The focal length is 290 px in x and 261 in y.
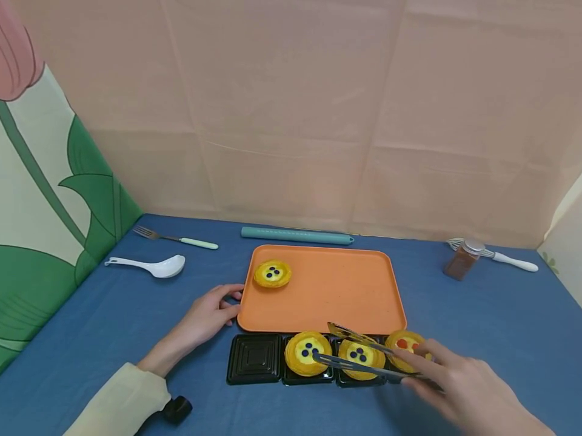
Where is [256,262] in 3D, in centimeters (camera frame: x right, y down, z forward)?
(-7.0, 10.2, 61.2)

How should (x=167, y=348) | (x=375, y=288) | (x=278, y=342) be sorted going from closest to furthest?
(x=167, y=348) → (x=278, y=342) → (x=375, y=288)

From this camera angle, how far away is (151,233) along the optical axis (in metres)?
0.698

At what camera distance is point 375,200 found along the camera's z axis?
637 millimetres

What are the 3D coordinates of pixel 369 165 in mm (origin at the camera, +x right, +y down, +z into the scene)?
(161, -120, 574)

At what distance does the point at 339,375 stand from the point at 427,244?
0.429 meters

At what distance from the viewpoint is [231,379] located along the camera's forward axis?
445 millimetres

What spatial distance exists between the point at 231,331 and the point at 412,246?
475 millimetres

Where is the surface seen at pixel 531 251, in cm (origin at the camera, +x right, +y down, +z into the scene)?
(63.9, 9.9, 69.3)

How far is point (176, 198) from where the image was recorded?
0.694 metres

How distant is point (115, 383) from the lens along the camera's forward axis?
364 millimetres

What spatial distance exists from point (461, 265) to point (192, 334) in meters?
0.533

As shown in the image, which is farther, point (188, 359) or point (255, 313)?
point (255, 313)

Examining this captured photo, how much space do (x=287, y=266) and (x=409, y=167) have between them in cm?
33.4

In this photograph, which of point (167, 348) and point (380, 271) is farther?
point (380, 271)

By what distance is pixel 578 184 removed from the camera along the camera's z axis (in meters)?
0.592

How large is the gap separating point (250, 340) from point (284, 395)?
0.106 m

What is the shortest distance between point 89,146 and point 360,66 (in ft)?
1.648

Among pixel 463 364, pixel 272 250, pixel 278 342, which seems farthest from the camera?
pixel 272 250

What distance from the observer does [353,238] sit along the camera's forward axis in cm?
69.1

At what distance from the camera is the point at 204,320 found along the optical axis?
44.2 cm

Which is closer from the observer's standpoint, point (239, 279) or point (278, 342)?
point (278, 342)

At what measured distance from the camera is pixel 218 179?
0.641 metres
